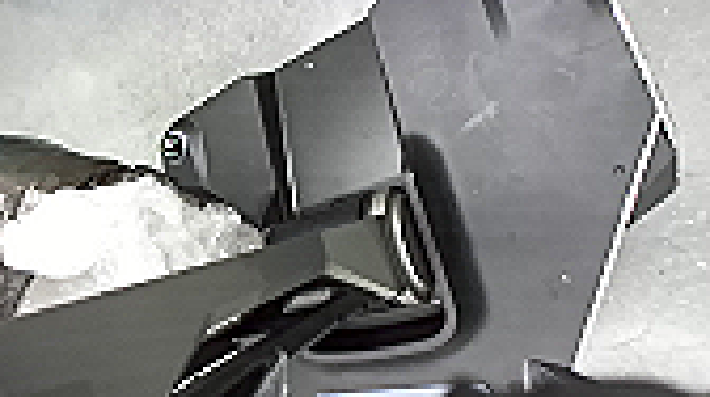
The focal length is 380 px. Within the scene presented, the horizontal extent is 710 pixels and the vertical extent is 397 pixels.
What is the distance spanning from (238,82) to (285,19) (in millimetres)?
335

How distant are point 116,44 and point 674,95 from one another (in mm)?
1274

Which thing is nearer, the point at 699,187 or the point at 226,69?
the point at 699,187

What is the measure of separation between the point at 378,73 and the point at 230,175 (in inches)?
10.35

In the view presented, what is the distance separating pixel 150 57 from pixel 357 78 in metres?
0.764

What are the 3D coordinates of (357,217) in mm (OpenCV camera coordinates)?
(3, 19, 364)

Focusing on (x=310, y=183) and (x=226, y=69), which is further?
(x=226, y=69)

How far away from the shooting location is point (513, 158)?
37.8 cm

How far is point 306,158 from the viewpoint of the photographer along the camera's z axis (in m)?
0.554

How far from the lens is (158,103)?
1016mm

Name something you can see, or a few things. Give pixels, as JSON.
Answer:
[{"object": "bag", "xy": [65, 158]}]

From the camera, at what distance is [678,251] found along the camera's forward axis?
566 mm

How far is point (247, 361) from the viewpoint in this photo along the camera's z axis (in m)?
0.211

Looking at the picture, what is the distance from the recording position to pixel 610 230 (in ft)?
1.116

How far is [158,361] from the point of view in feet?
0.543

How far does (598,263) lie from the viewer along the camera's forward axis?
13.55 inches

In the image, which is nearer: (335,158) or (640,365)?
(335,158)

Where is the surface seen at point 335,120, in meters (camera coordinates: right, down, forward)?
(-0.025, -0.110, 0.538)
